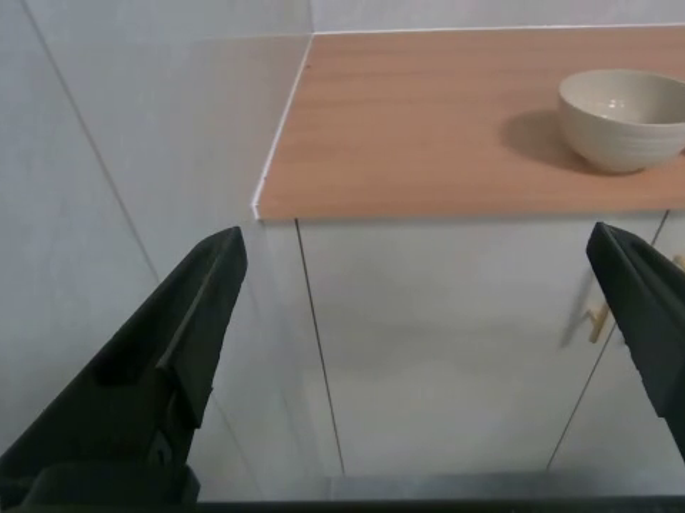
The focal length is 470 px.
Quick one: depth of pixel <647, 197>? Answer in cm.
The depth is 41.2 centimeters.
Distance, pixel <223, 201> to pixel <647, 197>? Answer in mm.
I'd say 382 millimeters.
